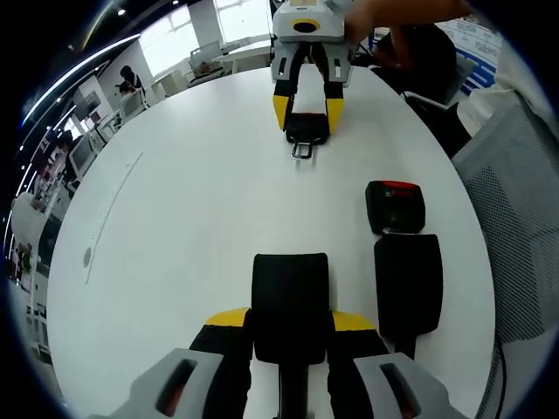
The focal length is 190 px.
Give me the depth of the surface at (231, 158).
Options: 8.9in | 16.7in
-> 8.9in
how much farther is the surface at (400, 125) compared to the surface at (343, 296)
Options: 2.7in | 4.0in
-> 4.0in
The surface at (192, 102) — depth?
Options: 15.2in | 22.4in | 33.0in | 10.3in
-> 15.2in
closest to cam between the surface at (145, 158) and the surface at (370, 73)?
Options: the surface at (145, 158) | the surface at (370, 73)
-> the surface at (145, 158)
What's the range from the camera to the surface at (256, 131)?
Options: 13.8in | 9.8in
-> 9.8in
